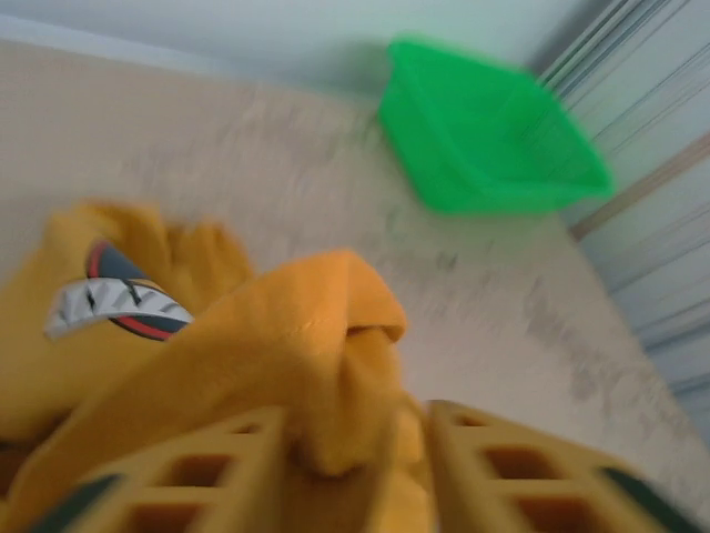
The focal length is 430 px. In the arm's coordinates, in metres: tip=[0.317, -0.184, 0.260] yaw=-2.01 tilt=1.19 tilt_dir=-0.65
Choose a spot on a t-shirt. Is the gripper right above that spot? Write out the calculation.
T-shirt: at (300, 333)
Going straight down, the gripper lands at: (329, 436)
Offset right in the image ≈ -0.013 m
Offset up in the image ≈ 0.019 m
Image right, in the arm's axes = (cos(yaw), sin(yaw)) = (cos(-2.01), sin(-2.01)) = (-0.425, -0.905)
Image up, in the arm's axes = (-sin(yaw), cos(yaw)) = (0.905, -0.425)
Move = offset right * image right + offset up * image up = -0.013 * (-0.425, -0.905) + 0.019 * (0.905, -0.425) = (0.023, 0.004) m
Goal = tip + move = (0.317, -0.184) + (0.023, 0.004) = (0.340, -0.180) m
Length of the move = sqrt(0.023^2 + 0.004^2) = 0.023 m
Lined up (within 0.02 m)? 0.023 >= 0.02, so no
